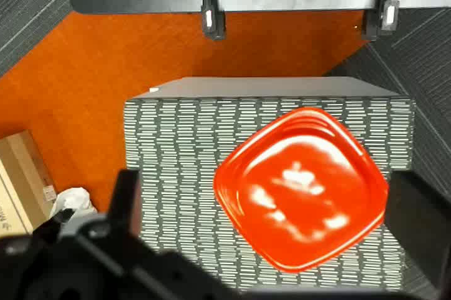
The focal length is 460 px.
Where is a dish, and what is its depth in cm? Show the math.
Pixel: (302, 190)
Endpoints: (243, 238), (361, 144)
Apparent size = √((361 − 243)² + (238 − 144)²) = 151 px
Physical size ≈ 25.9 cm
Distance = focal length × physical size / apparent size = 460 × 25.9 / 151 = 78.9 cm
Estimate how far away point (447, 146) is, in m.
1.45
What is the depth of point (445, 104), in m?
1.42
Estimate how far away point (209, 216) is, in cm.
86.1
